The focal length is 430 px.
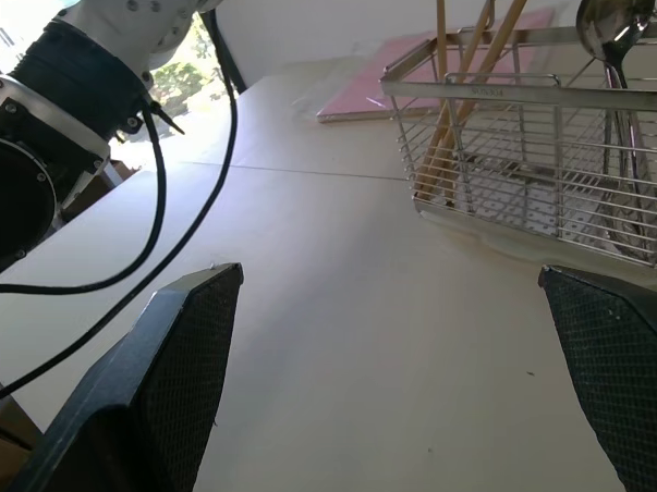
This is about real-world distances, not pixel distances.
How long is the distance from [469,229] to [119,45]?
11.34 inches

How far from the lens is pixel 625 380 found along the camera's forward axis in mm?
70

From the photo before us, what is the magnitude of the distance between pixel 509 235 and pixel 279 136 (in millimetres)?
427

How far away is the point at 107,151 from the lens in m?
0.249

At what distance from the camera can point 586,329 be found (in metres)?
0.082

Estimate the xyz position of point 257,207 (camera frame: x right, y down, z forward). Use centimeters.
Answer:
(-8.6, -4.7, 52.4)

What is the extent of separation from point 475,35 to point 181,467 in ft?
1.042

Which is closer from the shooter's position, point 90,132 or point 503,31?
point 90,132

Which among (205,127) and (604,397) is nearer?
(604,397)

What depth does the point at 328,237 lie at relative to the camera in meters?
0.431

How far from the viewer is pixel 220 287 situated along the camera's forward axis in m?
0.089

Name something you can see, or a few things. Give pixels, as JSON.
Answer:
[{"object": "basket", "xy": [538, 147]}]

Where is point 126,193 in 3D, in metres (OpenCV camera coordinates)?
(-0.335, -0.088, 0.711)

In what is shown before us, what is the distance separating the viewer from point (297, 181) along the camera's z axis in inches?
21.19

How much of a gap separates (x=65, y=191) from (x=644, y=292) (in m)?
0.265

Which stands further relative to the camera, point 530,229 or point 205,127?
point 205,127

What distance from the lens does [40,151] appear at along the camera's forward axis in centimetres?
22.4

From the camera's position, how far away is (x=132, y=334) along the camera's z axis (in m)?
0.066
